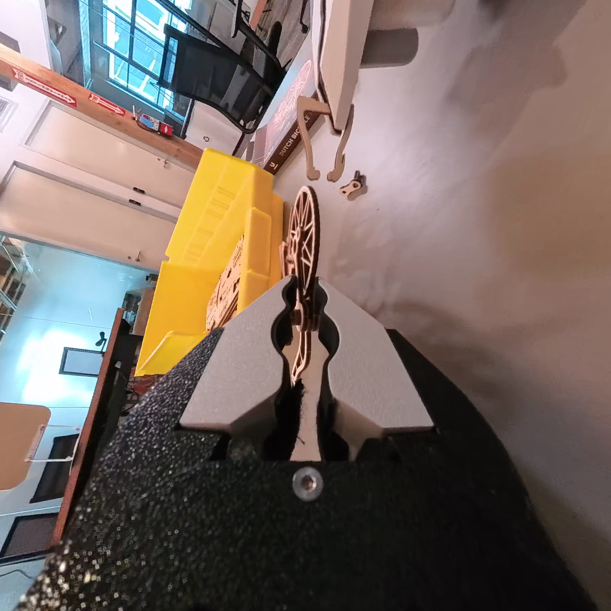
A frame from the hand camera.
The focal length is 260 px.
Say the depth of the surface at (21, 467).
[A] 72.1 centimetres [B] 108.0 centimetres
B
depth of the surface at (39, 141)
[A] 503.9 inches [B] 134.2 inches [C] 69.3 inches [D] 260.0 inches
B
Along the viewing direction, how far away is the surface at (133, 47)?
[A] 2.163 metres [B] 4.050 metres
B
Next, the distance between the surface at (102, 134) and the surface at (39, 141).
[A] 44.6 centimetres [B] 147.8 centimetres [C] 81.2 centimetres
C
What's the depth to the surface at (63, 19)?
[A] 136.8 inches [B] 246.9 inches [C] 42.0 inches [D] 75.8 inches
A
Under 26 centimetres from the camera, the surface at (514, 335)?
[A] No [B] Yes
B
